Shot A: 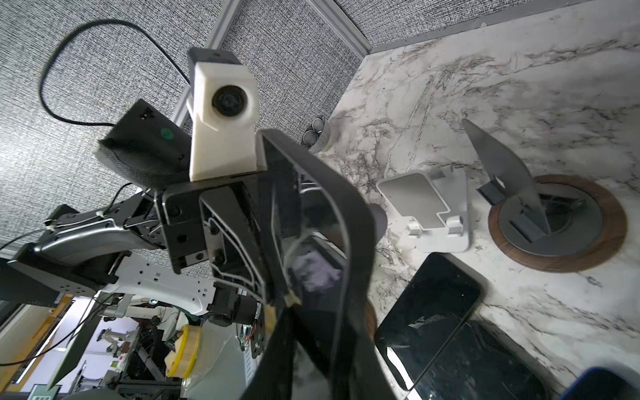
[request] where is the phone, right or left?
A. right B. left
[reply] A.
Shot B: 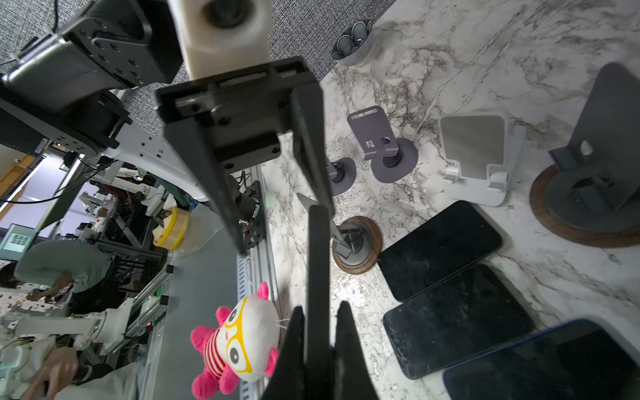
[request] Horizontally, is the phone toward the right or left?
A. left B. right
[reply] B.
